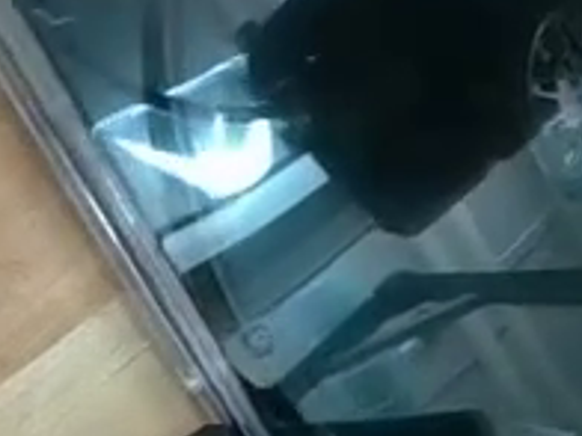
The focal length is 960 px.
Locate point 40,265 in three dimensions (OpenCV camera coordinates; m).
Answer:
(-0.025, 0.005, 0.101)

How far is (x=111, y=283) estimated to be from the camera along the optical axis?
0.10 m

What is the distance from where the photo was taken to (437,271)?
125 mm

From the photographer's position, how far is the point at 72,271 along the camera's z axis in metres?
0.10

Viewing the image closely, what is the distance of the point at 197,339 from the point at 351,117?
3.4 centimetres

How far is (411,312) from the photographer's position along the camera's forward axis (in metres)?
0.12

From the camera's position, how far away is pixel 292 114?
4.60 inches

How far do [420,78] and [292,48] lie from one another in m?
0.02

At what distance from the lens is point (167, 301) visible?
106mm

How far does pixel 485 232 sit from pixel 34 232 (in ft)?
0.20

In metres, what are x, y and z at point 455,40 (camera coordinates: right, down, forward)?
(0.022, -0.023, 0.129)

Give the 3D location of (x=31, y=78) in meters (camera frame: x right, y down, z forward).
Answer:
(-0.026, -0.014, 0.103)

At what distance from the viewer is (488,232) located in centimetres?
12.9

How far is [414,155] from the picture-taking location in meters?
0.12

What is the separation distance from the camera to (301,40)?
11.8 cm
